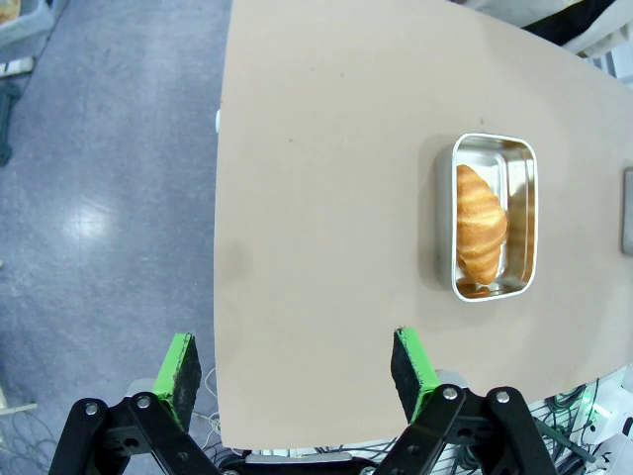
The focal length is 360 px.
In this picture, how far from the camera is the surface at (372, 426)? 43.5 centimetres from the camera.
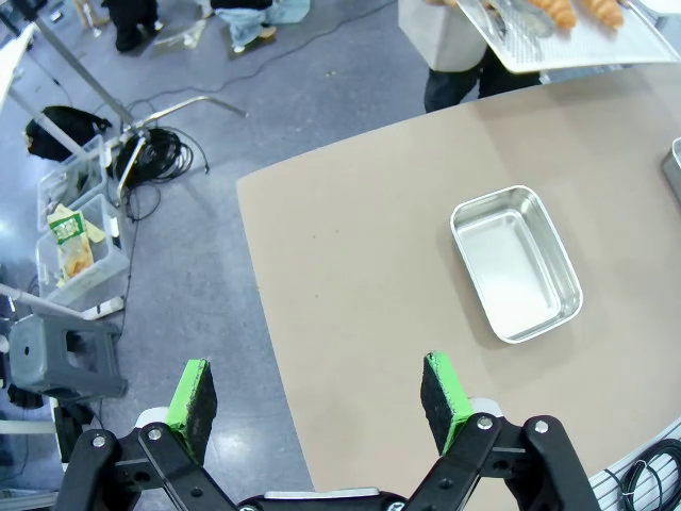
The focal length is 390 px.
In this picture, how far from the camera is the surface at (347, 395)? 47.4 centimetres from the camera.
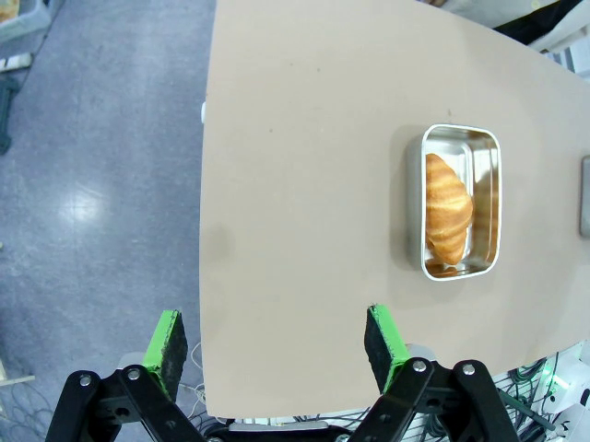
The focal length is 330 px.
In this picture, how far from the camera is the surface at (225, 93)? 35.9 centimetres from the camera.
